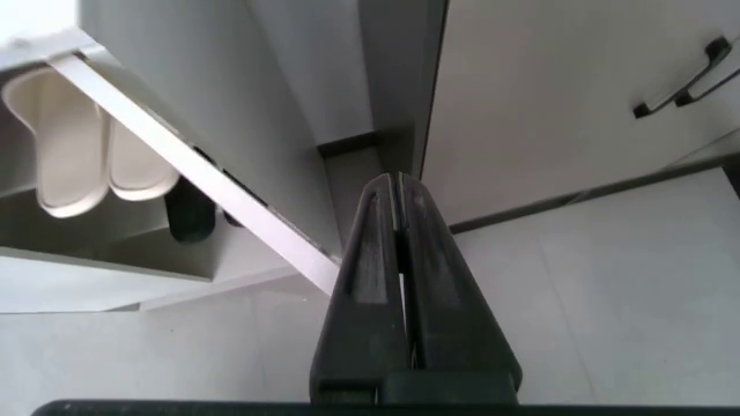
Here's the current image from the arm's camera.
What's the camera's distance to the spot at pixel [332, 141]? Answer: It's roughly 108.4 centimetres from the lens.
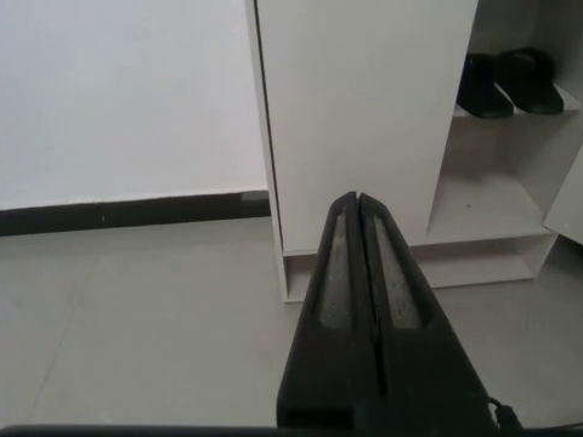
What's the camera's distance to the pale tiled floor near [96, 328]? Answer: It's roughly 71.6 centimetres from the lens.
